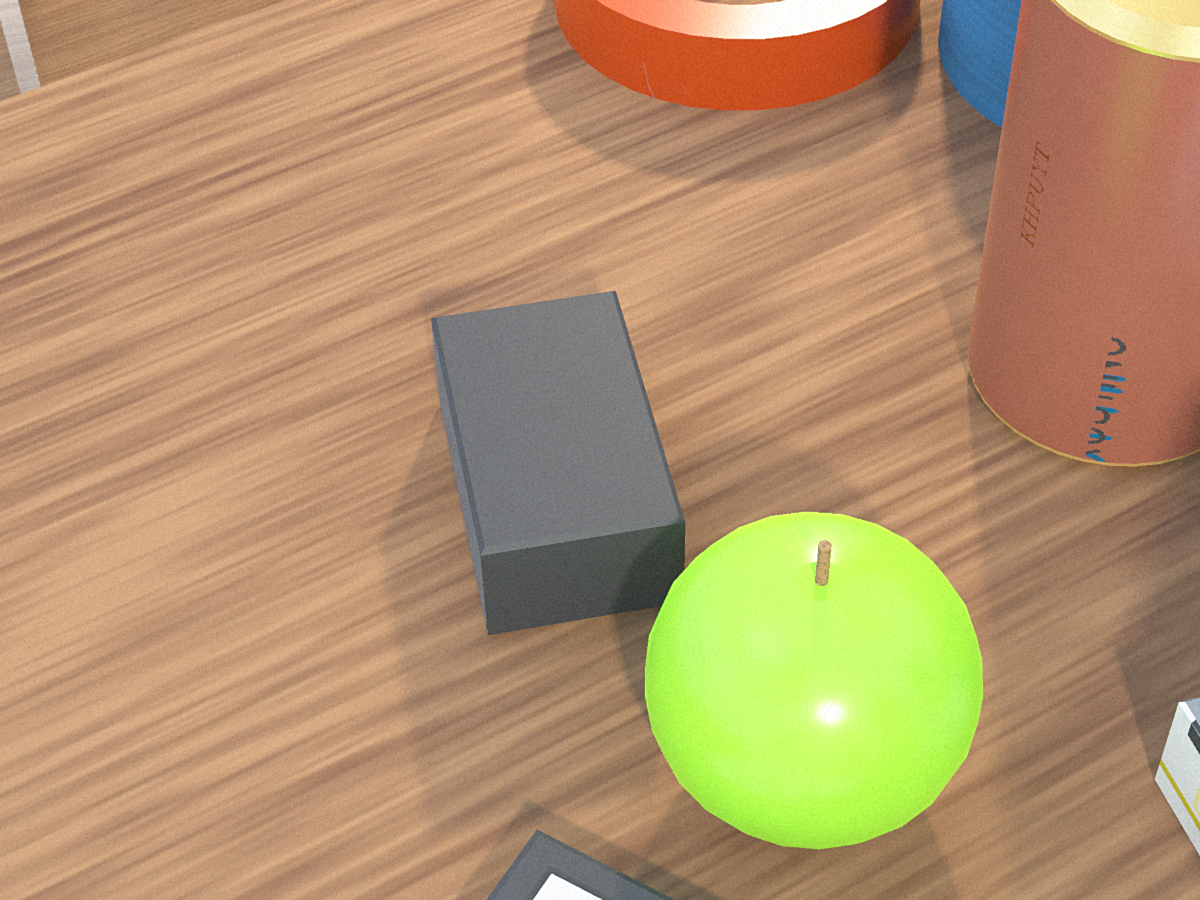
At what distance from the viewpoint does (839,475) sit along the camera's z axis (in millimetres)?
484

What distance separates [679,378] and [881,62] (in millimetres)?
134

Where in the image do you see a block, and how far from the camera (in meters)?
(557, 462), 0.448 meters

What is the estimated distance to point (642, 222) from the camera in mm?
545

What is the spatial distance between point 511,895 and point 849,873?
0.224 ft

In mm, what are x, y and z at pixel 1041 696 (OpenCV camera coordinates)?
(93, 52, 440)

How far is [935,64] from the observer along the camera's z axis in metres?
0.589

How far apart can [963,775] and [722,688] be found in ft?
0.240

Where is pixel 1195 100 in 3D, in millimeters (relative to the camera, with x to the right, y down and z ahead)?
(114, -67, 402)

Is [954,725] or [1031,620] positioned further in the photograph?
[1031,620]

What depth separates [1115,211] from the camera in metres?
0.427

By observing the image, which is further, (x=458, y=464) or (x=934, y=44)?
(x=934, y=44)

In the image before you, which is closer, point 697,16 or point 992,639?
point 992,639

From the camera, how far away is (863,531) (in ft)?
1.307

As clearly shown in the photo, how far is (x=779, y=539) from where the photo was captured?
39.5 cm

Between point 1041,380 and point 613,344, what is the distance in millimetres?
96

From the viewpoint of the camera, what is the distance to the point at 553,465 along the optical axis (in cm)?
44.8

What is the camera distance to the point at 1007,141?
17.62 inches
